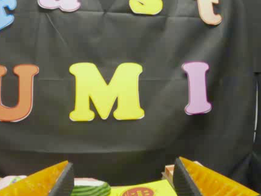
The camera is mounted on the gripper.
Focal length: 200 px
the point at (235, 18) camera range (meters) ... 1.033
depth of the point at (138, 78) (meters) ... 0.952
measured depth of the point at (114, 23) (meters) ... 0.921
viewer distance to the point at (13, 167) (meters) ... 0.823
